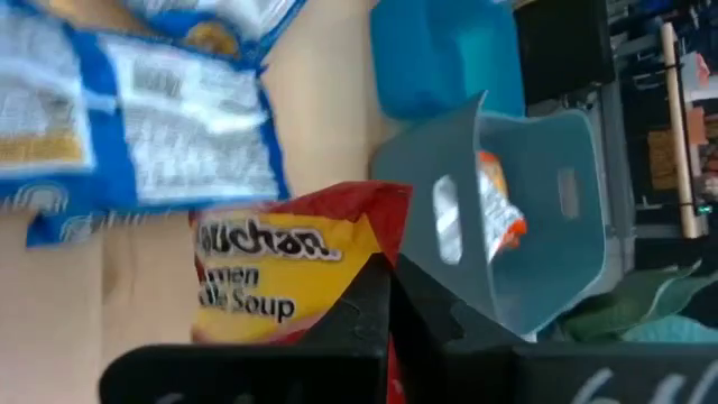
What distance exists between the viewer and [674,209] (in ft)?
7.180

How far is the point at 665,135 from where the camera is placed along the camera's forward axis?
7.052 feet

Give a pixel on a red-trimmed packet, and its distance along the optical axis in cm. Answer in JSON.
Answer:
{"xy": [294, 275], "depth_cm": 11.3}

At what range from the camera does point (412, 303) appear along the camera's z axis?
7.4cm

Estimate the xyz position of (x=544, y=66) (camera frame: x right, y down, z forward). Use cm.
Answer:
(111.2, -81.5, 214.3)

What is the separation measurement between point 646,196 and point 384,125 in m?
2.624

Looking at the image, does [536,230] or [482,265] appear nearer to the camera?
[482,265]

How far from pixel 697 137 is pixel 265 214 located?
2834 millimetres

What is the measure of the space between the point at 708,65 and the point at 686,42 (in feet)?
0.744

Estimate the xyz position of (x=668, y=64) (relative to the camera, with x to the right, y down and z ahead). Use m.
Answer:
(1.733, -0.778, 2.008)

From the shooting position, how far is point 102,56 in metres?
0.171

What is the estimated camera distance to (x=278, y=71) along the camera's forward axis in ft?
0.913

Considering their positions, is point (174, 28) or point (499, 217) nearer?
point (174, 28)

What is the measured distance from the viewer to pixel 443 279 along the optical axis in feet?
0.871

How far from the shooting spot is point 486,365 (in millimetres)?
42

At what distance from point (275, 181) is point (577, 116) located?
349 millimetres

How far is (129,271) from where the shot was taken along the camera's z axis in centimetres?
20.0

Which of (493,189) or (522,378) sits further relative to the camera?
(493,189)
